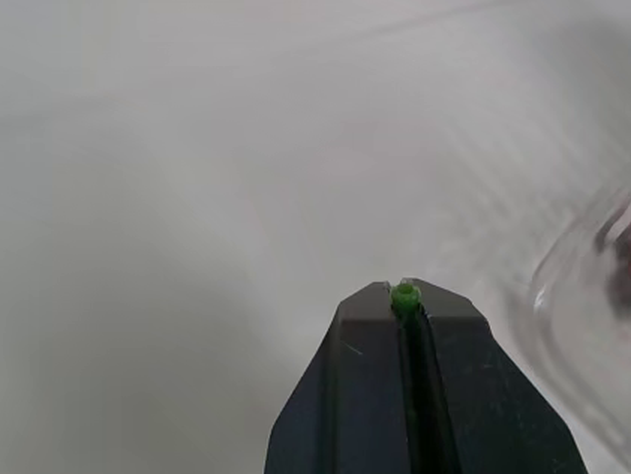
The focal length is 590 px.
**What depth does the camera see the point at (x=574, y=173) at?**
31.8 cm

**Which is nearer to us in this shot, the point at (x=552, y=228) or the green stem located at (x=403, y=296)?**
the green stem located at (x=403, y=296)

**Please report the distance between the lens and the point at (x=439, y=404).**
6.4 cm

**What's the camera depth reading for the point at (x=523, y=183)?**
29.8 cm

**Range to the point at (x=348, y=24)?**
30.8 cm

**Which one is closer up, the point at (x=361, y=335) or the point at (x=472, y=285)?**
the point at (x=361, y=335)

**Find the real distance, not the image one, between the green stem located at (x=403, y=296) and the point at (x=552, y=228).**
23.0 cm

